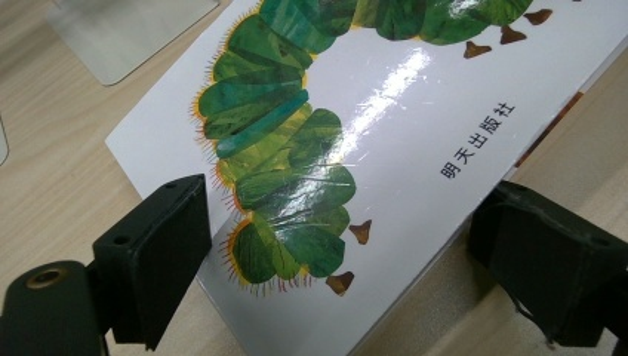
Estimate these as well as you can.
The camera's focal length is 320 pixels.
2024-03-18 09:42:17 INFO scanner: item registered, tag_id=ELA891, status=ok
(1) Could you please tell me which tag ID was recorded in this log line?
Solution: ELA891
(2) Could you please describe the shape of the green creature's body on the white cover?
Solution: Its body bends in a curved arch made up of rounded segments.
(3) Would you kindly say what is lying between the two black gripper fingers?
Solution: A book with a caterpillar picture
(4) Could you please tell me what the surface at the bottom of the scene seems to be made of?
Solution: It seems to be made of light-coloured wood or a wood-look laminate.
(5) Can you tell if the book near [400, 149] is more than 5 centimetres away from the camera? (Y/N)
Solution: Y
